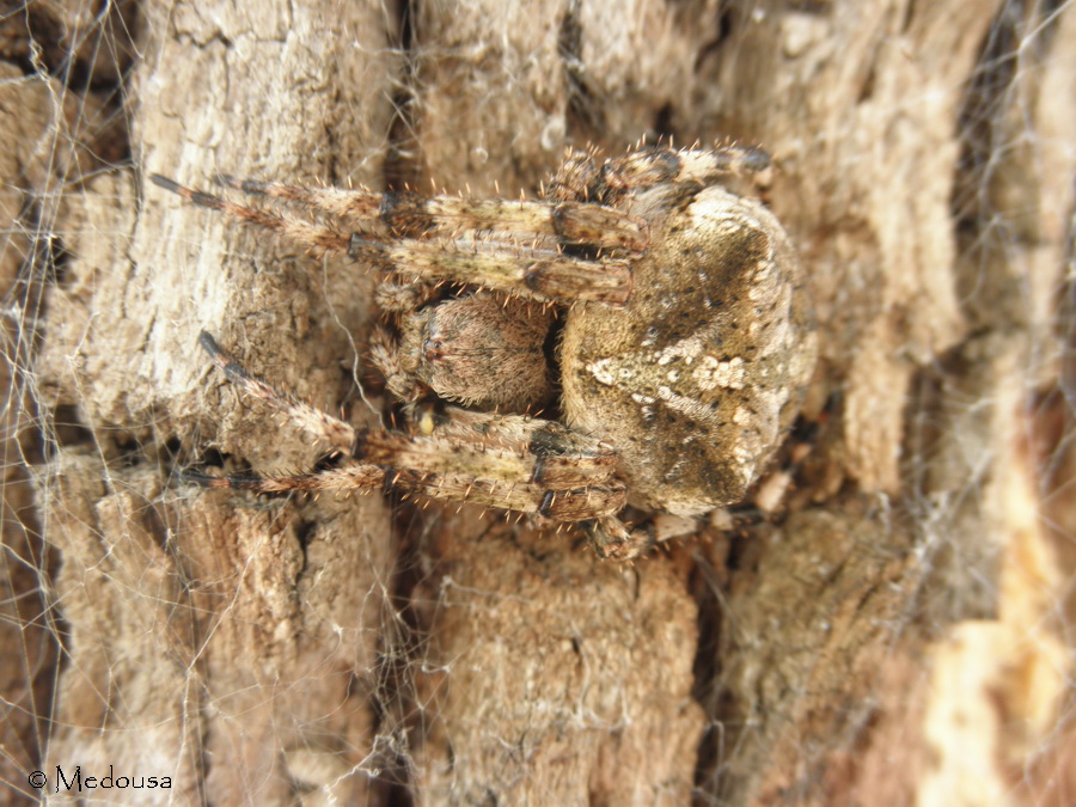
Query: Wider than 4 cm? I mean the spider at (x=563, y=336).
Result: Nope
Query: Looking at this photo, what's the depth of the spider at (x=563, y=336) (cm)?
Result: 3.5 cm
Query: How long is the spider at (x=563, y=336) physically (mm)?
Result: 27 mm
